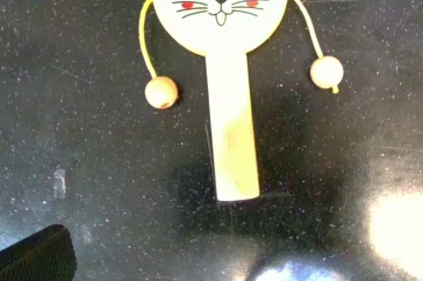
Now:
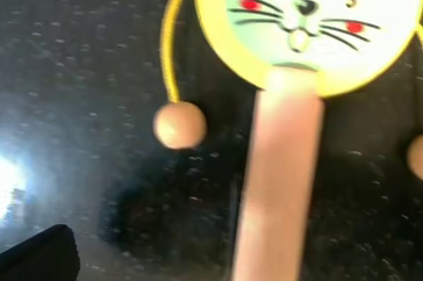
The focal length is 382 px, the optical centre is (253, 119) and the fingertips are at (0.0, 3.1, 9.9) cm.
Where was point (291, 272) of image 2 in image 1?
[251, 165]
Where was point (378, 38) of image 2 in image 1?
[267, 6]
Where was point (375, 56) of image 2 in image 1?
[270, 18]
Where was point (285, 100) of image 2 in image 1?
[220, 57]
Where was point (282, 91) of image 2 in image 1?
[218, 52]
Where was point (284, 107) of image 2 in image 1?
[219, 58]
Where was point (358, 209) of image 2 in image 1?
[291, 122]
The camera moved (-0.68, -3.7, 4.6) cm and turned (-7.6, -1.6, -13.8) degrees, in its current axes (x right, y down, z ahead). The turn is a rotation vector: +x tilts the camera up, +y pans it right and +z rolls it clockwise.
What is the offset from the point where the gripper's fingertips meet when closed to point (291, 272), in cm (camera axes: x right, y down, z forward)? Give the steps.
Match in image 1: (251, 165)
Lens distortion: small
With the camera's turn undone = (251, 165) rotated by (7.6, 1.6, 13.8) degrees = (257, 114)
Shift in y = 114 - 272 = -158 px
Pixels from centre = 114 - 119 = -5 px
Depth = (focal length * move down - pixels from centre * move ahead) / shift = (382 * (-3.7) - (-5) * 4.6) / (-158) = (-1413.4 - (-23)) / (-158) = -1390.4 / (-158) = 8.8 cm
Right of the camera = (x - centre x) * depth / focal length = (291 - 253) * 8.8 / 382 = 0.9 cm
Down from the camera = (y - centre y) * depth / focal length = (272 - 119) * 8.8 / 382 = 3.5 cm
Offset = (right, down, depth) - fingertips = (0.9, 3.5, 8.8) - (0.0, 3.1, 9.9) = (0.9, 0.4, -1.1) cm
Between the fingers? yes
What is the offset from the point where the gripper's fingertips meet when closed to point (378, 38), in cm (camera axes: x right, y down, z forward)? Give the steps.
Match in image 1: (267, 6)
Lens distortion: small
With the camera's turn undone = (267, 6) rotated by (7.6, 1.6, 13.8) degrees = (313, -43)
Shift in y = -43 - 38 = -81 px
Pixels from centre = -43 - 119 = -162 px
Depth = (focal length * move down - pixels from centre * move ahead) / shift = (382 * (-3.7) - (-162) * 4.6) / (-81) = (-1413.4 - (-745.2)) / (-81) = -668.2 / (-81) = 8.2 cm
Right of the camera = (x - centre x) * depth / focal length = (378 - 253) * 8.2 / 382 = 2.7 cm
Down from the camera = (y - centre y) * depth / focal length = (38 - 119) * 8.2 / 382 = -1.7 cm
Offset = (right, down, depth) - fingertips = (2.7, -1.7, 8.2) - (0.0, 3.1, 9.9) = (2.7, -4.8, -1.7) cm
Between the fingers? no
